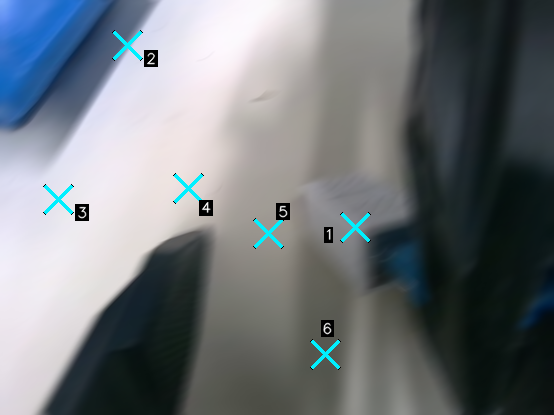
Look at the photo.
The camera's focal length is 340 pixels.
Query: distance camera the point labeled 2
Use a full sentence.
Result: The range from the camera to the point labeled 2 is 144 mm.
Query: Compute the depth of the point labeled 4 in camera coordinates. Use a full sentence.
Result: From the viewpoint of this photo, the point labeled 4 is 112 mm away.
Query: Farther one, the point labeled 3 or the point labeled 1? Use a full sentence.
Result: Of the point labeled 3 and the point labeled 1, the more distant from the viewpoint is the point labeled 3.
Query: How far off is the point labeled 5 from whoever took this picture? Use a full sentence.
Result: The point labeled 5 lies at roughly 104 mm from the camera.
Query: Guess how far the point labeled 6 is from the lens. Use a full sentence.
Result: The z-distance from the camera to the point labeled 6 is 86 mm.
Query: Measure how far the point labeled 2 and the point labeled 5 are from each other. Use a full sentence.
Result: The actual distance between the point labeled 2 and the point labeled 5 is close to 106 mm.
